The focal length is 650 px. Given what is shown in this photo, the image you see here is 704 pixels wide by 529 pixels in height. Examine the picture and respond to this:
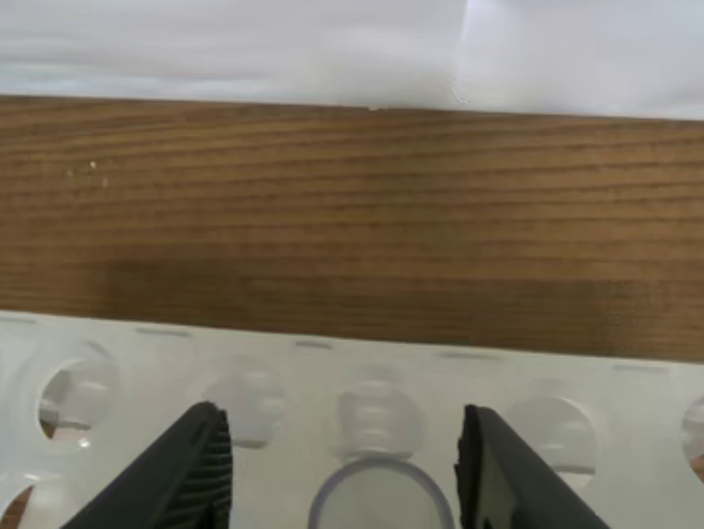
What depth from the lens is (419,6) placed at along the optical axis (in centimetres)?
23.0

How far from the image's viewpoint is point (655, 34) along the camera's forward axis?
0.232 meters

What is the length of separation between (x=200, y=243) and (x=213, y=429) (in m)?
0.159

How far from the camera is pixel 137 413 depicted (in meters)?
0.124

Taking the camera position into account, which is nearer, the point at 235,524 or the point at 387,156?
the point at 235,524

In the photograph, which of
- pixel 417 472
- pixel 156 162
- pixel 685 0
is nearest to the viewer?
pixel 417 472

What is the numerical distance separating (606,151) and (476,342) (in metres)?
0.103

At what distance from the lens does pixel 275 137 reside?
0.270 m

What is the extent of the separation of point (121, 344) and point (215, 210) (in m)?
0.130

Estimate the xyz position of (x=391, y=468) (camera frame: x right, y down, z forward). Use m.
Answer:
(0.007, 0.036, 0.117)

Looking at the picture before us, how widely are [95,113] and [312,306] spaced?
141mm

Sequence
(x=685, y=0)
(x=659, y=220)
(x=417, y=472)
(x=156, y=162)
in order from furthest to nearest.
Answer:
(x=156, y=162) → (x=659, y=220) → (x=685, y=0) → (x=417, y=472)

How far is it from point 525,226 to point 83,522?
0.668ft

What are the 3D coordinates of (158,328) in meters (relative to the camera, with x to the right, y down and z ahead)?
(-0.039, 0.013, 0.131)

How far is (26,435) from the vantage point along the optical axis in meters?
0.123

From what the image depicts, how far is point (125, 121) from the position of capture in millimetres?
281

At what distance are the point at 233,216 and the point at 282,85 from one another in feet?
0.204

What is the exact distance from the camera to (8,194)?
0.867 ft

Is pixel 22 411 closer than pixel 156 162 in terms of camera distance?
Yes

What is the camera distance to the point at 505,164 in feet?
0.851

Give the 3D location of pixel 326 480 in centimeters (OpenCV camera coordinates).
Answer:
(-0.5, 3.9, 11.7)

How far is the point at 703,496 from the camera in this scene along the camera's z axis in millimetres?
113

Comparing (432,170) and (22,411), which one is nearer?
(22,411)
